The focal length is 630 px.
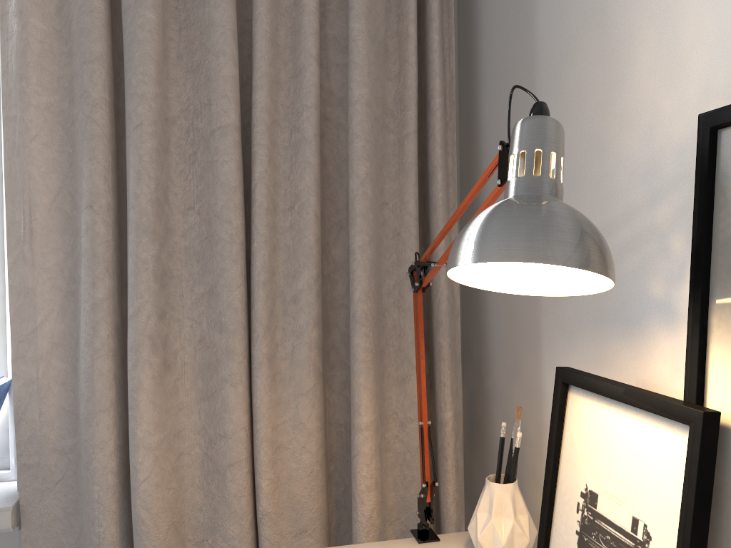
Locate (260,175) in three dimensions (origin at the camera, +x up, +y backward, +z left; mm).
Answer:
(178, -1169, 193)

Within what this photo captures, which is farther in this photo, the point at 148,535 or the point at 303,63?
the point at 303,63

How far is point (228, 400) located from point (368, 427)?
259 mm

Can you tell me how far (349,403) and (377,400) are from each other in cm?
10

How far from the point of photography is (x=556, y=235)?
1.87 ft

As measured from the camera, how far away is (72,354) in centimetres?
114

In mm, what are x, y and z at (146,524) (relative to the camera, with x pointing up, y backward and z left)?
(-433, -1085, 375)

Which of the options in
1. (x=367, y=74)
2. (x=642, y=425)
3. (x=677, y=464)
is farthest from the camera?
(x=367, y=74)

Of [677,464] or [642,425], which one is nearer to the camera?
[677,464]

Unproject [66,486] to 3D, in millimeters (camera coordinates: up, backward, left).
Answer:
(-392, -1152, 545)

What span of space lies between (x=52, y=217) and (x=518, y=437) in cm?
89

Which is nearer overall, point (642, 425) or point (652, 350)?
point (642, 425)

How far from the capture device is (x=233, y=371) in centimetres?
115

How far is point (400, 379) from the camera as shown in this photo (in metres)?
1.23

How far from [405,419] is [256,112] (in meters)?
0.65

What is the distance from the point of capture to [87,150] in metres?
1.10

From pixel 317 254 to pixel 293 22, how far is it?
0.45 m

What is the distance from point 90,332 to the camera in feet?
3.61

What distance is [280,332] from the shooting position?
1195 millimetres

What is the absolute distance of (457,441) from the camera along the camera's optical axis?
1.22 m

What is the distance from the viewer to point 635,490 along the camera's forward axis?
66 centimetres

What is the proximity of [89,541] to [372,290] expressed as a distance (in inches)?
26.3

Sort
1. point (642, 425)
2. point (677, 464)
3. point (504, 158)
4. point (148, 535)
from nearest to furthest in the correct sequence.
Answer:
point (677, 464)
point (642, 425)
point (504, 158)
point (148, 535)
